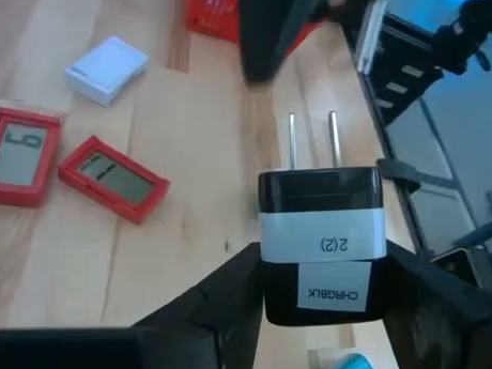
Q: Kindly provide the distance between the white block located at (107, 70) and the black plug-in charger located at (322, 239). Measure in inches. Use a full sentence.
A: The Euclidean distance from the white block to the black plug-in charger measures 10.4 inches.
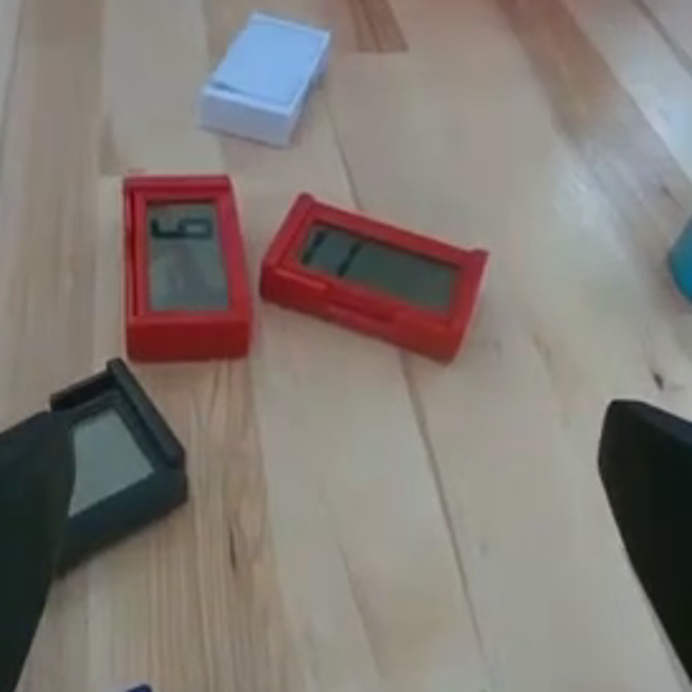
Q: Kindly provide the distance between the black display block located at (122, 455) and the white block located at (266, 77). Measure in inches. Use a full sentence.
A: The Euclidean distance from the black display block located at (122, 455) to the white block located at (266, 77) measures 6.5 inches.
